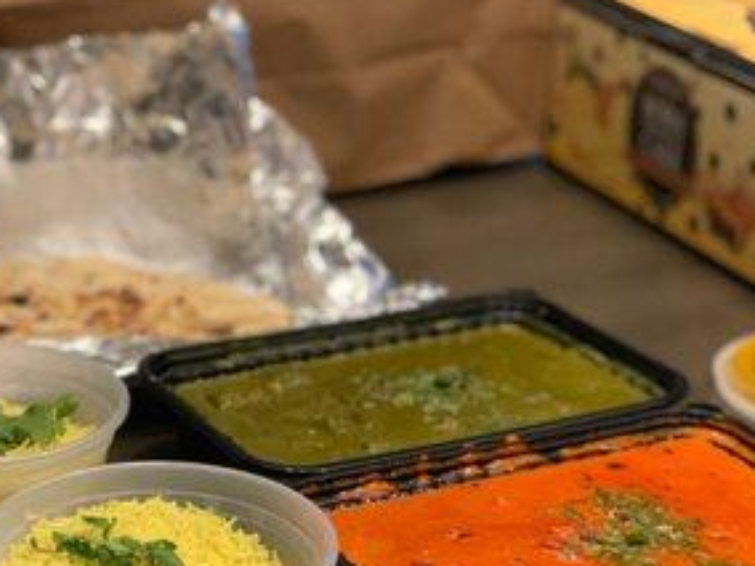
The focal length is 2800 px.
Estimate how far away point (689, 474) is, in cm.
96.2
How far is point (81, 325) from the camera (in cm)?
113.2
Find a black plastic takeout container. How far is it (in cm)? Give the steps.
Pixel: (394, 330)
Endpoints: (144, 383), (676, 373)
Apparent size = √((676 - 144)² + (383 - 373)²) = 532 px
Actual size ≈ 20.4 cm
Depth = focal length · actual size / apparent size = 2800 · 20.4 / 532 = 107.4 cm
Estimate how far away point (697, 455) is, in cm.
97.3
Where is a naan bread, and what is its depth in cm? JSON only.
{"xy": [14, 312], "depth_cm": 114.7}
